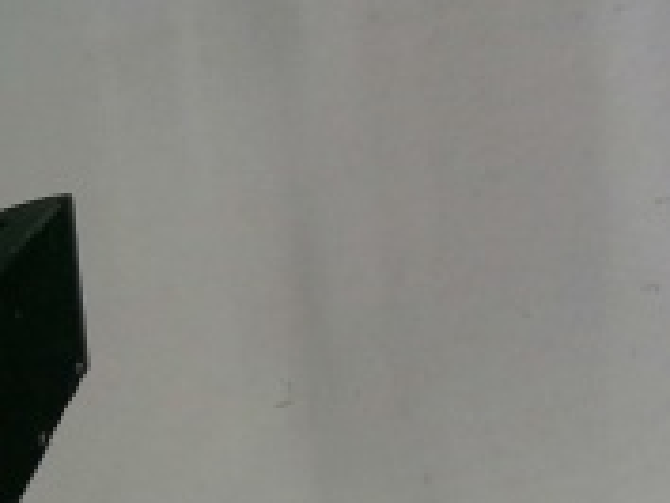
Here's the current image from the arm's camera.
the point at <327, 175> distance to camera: 9.2 inches
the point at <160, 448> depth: 10.0 inches
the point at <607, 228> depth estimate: 9.9 inches
